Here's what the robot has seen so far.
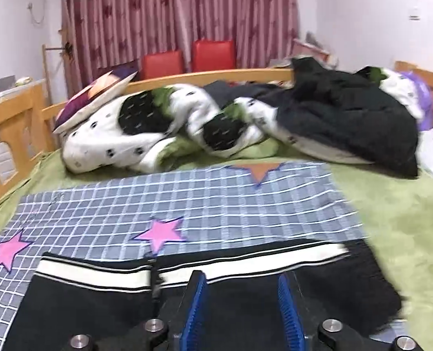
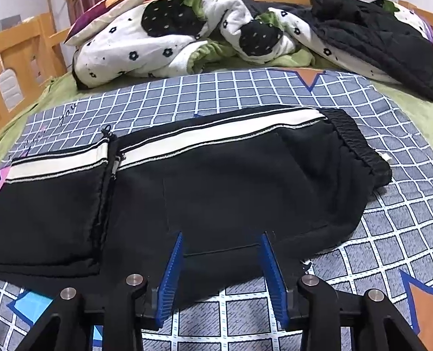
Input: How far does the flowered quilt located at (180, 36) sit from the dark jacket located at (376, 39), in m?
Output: Close to 0.595m.
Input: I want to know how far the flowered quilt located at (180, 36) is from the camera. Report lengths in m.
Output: Depth: 0.523m.
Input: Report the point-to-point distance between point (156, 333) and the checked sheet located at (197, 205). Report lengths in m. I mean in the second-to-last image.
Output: Around 0.519m.
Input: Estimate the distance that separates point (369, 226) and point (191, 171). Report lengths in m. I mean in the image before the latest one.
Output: Just about 0.487m.
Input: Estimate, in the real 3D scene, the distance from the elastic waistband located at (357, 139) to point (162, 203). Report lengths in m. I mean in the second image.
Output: 0.265m or so.
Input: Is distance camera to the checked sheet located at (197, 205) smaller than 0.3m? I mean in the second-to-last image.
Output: No
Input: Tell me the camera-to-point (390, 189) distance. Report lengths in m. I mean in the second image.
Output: 0.246m or so.
